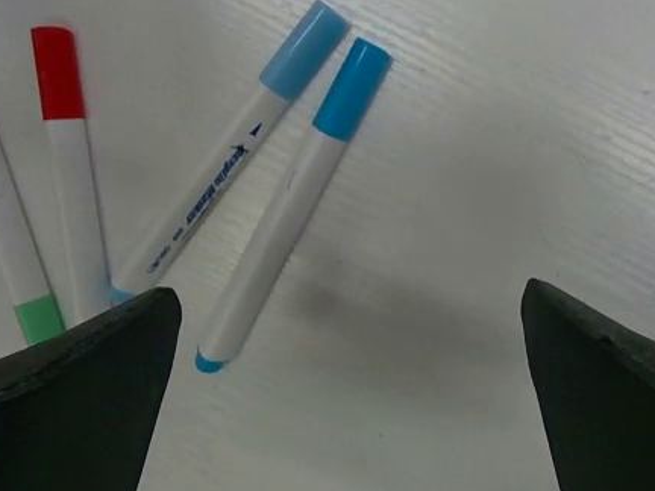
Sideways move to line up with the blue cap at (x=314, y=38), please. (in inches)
left 0.4 inches
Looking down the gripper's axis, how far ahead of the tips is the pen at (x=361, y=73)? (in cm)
7.1 centimetres
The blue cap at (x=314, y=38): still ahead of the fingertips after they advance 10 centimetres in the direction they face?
no
